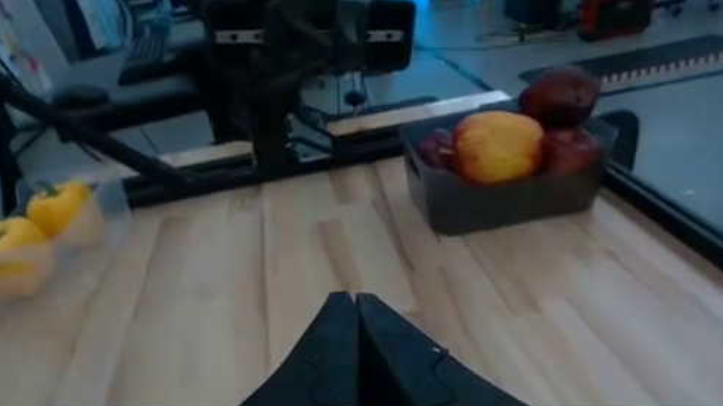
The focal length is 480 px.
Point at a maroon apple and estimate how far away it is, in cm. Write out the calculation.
Pixel: (559, 98)
Opposite edges: (540, 76), (584, 120)
Size in pixels = √((584 − 540)² + (120 − 76)²) = 62 px
Physical size ≈ 6.3 cm
Depth = focal length × physical size ÷ size in pixels = 480 × 6.3 ÷ 62 = 48.8 cm
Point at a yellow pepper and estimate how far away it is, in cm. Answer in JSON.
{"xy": [8, 256], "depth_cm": 47.6}
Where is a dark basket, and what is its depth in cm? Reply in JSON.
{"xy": [461, 207], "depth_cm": 48.2}
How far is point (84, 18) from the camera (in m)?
4.112
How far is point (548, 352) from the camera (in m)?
0.359
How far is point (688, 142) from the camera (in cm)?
222.2
